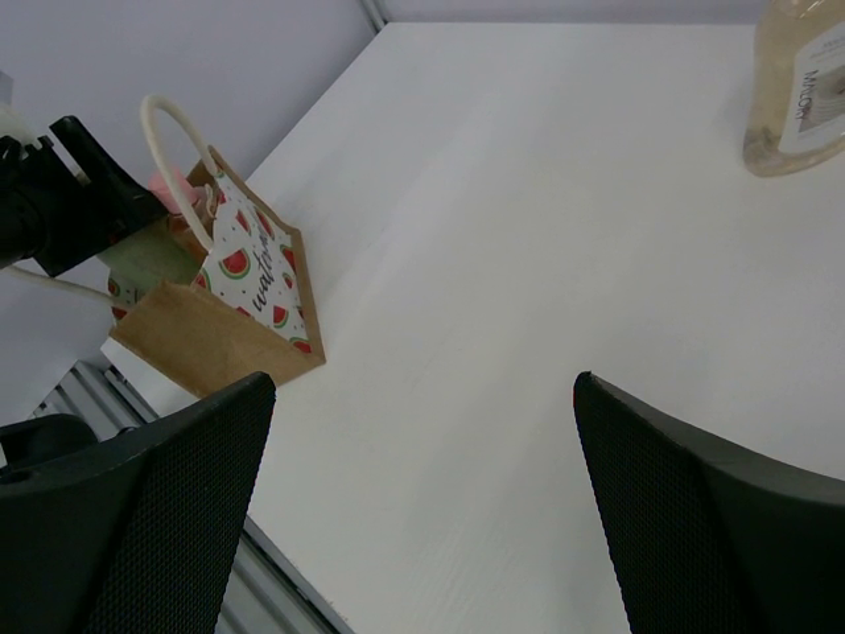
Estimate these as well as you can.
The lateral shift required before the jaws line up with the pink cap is 0.241 m left.
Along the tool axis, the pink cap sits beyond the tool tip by 0.300 m.
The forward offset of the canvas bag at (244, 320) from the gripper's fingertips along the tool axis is 0.213 m.
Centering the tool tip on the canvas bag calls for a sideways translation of 0.165 m left.
